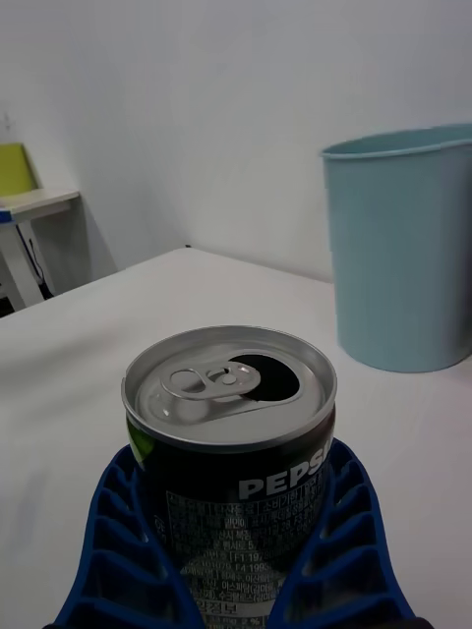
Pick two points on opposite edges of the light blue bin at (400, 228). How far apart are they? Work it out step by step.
True size ≈ 26.6 cm
Edge pixels: (396, 133), (417, 371)
Apparent size = √((417 - 396)² + (371 - 133)²) = 239 px
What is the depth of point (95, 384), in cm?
49.2
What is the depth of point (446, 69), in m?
0.392
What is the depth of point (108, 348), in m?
0.574
